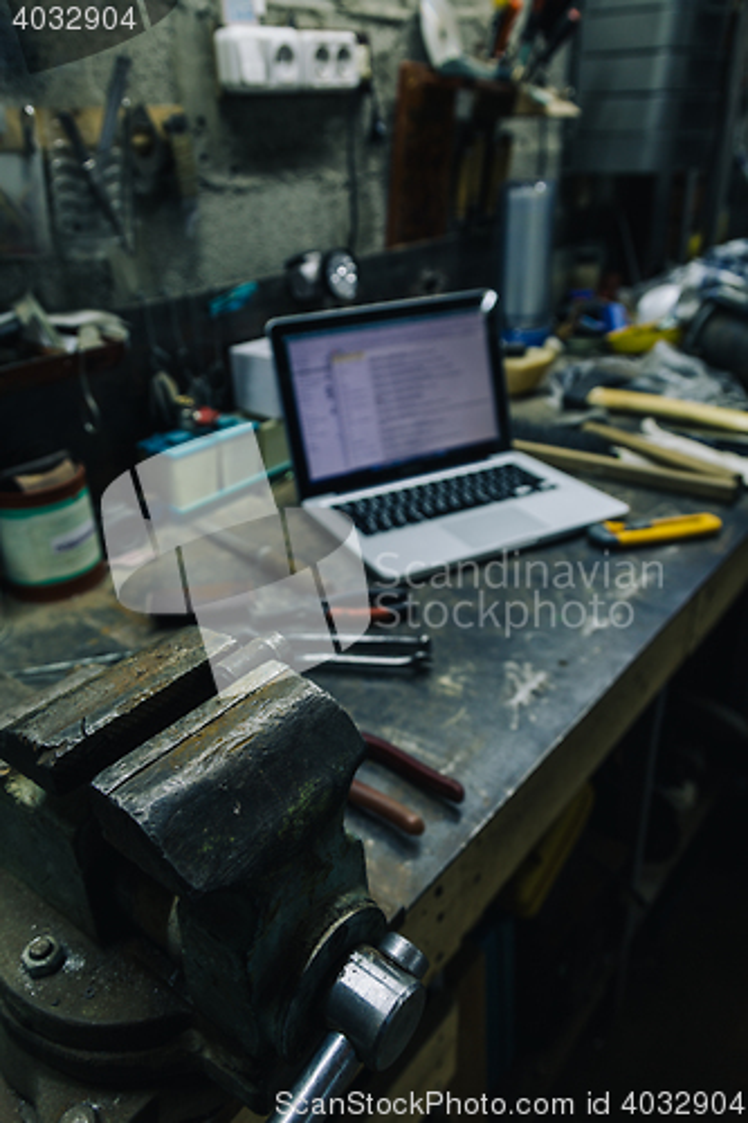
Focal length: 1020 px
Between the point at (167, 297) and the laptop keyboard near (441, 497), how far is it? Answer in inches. 18.0 in
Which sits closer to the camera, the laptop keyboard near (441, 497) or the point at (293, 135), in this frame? the laptop keyboard near (441, 497)
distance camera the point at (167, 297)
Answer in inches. 53.9 in
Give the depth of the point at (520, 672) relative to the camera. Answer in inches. 41.0 in
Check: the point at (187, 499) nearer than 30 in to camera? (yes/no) no
